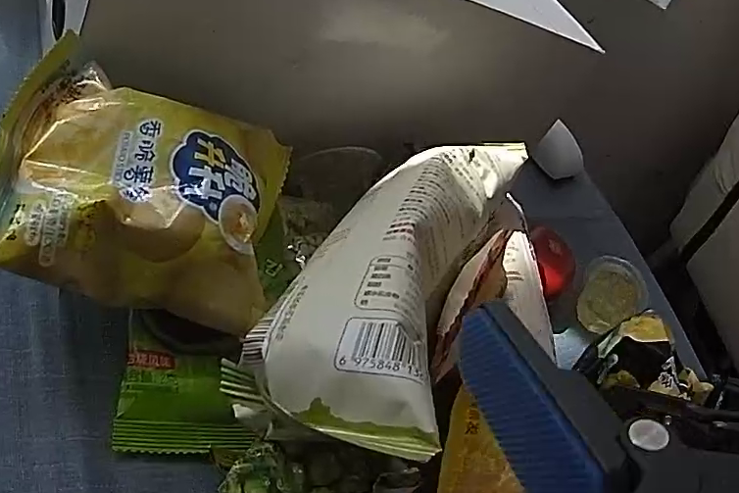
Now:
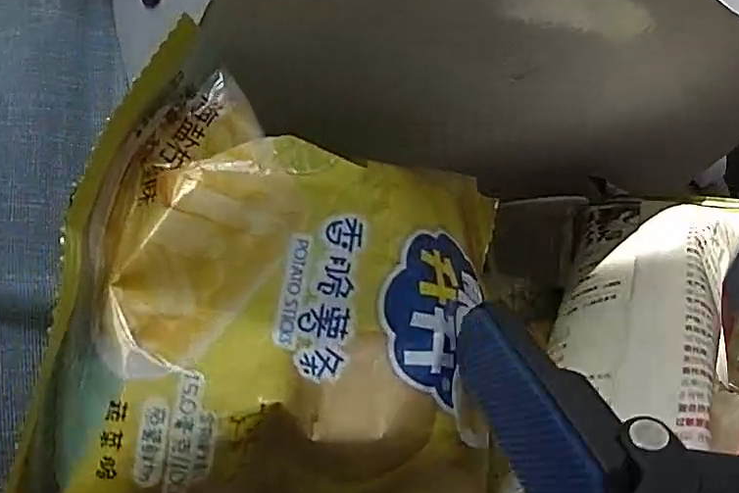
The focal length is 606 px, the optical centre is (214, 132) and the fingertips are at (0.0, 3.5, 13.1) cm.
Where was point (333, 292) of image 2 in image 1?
[143, 159]
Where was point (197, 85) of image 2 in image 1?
[78, 69]
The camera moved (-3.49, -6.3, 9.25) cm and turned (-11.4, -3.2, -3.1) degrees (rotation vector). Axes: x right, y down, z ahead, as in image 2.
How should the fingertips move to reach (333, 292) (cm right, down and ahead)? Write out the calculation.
Match in image 1: (143, 159)
Lens distortion: small
Corrected for the turn = (143, 159) rotated by (11.4, 3.2, 3.1) degrees = (179, 35)
Parallax in y = 35 - 292 = -257 px
Pixels from centre = 35 - 132 = -97 px
Depth = (focal length · move down - pixels from centre · move ahead) / parallax = (606 · (-6.3) - (-97) · 9.25) / (-257) = (-3817.8 - (-897.25)) / (-257) = -2920.55 / (-257) = 11.4 cm
Right of the camera = (x - centre x) · depth / focal length = (333 - 214) · 11.4 / 606 = 2.2 cm
Down from the camera = (y - centre y) · depth / focal length = (292 - 132) · 11.4 / 606 = 3.0 cm
Offset = (right, down, depth) - fingertips = (2.2, 3.0, 11.4) - (0.0, 3.5, 13.1) = (2.2, -0.5, -1.7) cm
If I closed now, would that point be between the fingertips? maybe
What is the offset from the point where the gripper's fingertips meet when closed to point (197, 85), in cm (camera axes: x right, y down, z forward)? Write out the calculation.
Match in image 1: (78, 69)
Lens distortion: small
Corrected for the turn = (78, 69) rotated by (11.4, 3.2, 3.1) degrees = (115, -62)
Parallax in y = -62 - 85 = -147 px
Pixels from centre = -62 - 132 = -194 px
Depth = (focal length · move down - pixels from centre · move ahead) / parallax = (606 · (-6.3) - (-194) · 9.25) / (-147) = (-3817.8 - (-1794.5)) / (-147) = -2023.3 / (-147) = 13.8 cm
Right of the camera = (x - centre x) · depth / focal length = (197 - 214) · 13.8 / 606 = -0.4 cm
Down from the camera = (y - centre y) · depth / focal length = (85 - 132) · 13.8 / 606 = -1.1 cm
Offset = (right, down, depth) - fingertips = (-0.4, -1.1, 13.8) - (0.0, 3.5, 13.1) = (-0.4, -4.6, 0.7) cm
If I closed now, would that point be between the fingertips? no
